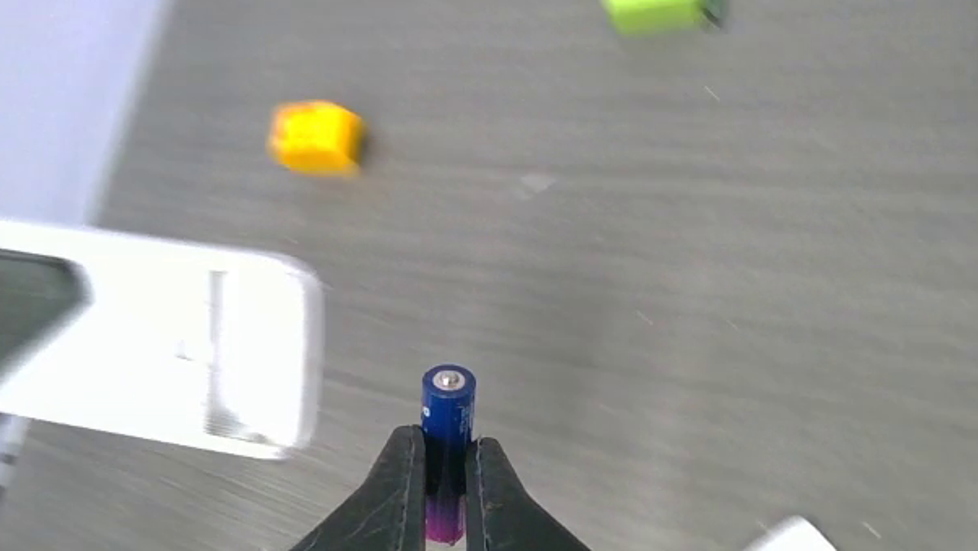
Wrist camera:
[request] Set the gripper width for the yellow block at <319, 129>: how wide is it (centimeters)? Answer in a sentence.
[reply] The width across the yellow block at <319, 129> works out to 6.2 centimeters.
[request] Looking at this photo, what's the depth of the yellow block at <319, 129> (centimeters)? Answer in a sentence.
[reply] From where the picture was taken, the yellow block at <319, 129> is about 47.1 centimeters away.
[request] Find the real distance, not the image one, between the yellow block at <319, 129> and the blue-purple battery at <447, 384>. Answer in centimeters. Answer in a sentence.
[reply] In the real scene, the yellow block at <319, 129> and the blue-purple battery at <447, 384> are separated by 38.6 centimeters, point to point.
